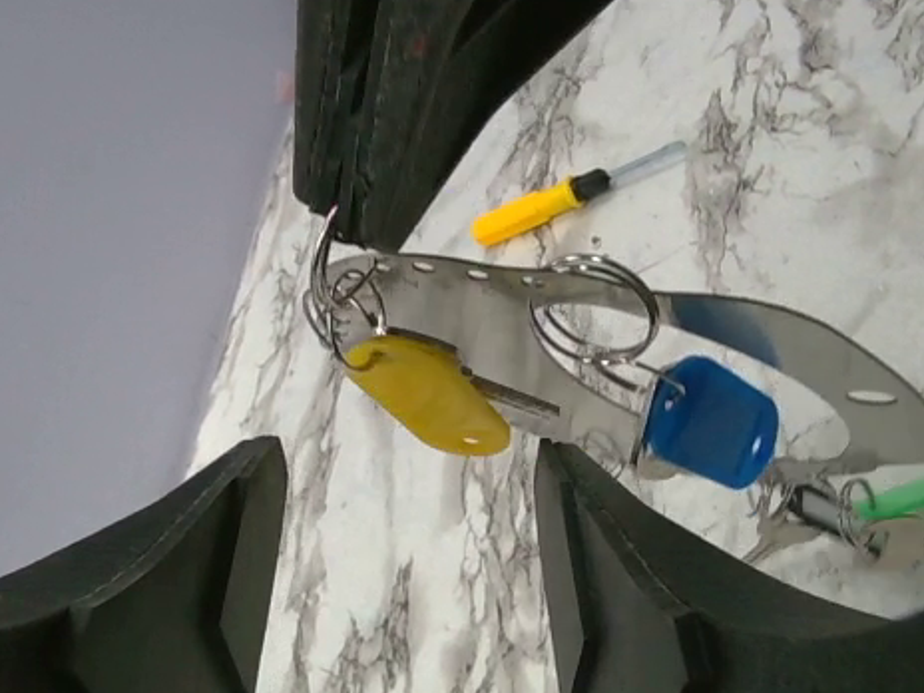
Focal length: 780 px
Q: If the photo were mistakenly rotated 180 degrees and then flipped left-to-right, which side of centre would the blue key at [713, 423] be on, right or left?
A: right
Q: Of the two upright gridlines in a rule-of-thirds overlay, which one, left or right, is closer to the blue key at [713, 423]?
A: right
